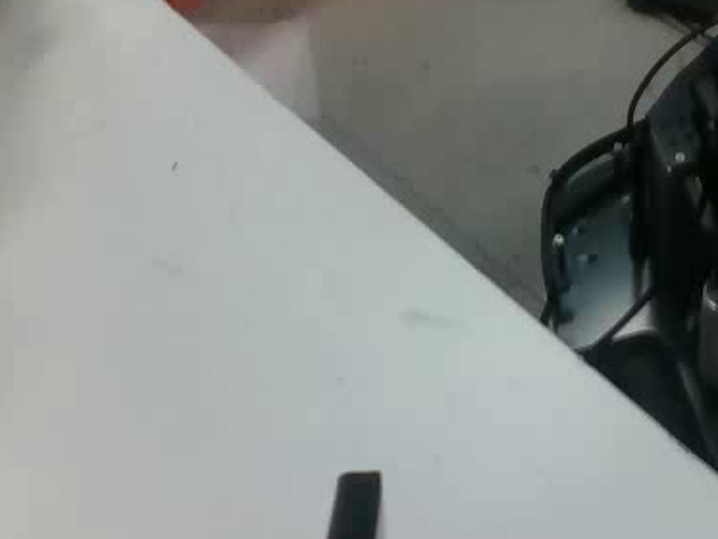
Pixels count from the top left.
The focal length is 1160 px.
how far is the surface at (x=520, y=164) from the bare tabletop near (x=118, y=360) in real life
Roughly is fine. roughly 67 centimetres
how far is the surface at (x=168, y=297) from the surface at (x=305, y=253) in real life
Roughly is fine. roughly 6 centimetres
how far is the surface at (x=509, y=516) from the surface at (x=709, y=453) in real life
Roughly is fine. roughly 36 centimetres
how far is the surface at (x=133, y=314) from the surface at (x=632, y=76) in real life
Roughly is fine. roughly 75 centimetres
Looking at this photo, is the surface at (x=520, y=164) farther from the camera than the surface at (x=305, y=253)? yes
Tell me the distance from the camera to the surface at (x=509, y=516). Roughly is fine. roughly 43 centimetres
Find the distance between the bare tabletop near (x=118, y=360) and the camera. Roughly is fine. roughly 50 centimetres
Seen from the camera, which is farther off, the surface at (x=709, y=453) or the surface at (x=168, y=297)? the surface at (x=709, y=453)
